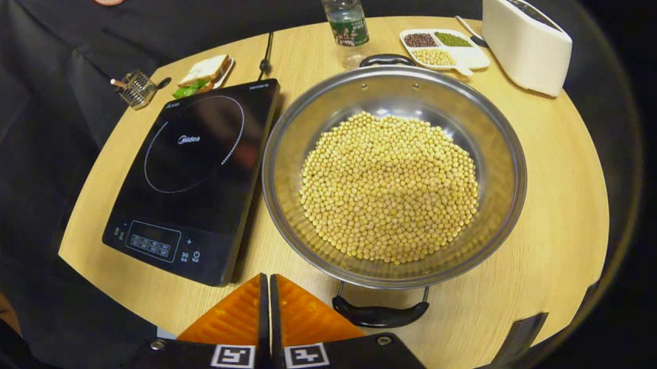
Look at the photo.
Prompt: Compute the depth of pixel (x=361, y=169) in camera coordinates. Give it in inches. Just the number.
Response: 10.8

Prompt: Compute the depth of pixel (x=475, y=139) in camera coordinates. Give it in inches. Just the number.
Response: 9.6

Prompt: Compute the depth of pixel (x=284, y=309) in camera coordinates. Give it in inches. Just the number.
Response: 4.1

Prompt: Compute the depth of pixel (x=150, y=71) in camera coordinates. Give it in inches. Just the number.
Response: 23.6

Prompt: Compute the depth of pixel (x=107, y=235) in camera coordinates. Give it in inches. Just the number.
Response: 9.8

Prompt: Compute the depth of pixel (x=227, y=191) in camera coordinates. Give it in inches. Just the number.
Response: 10.1

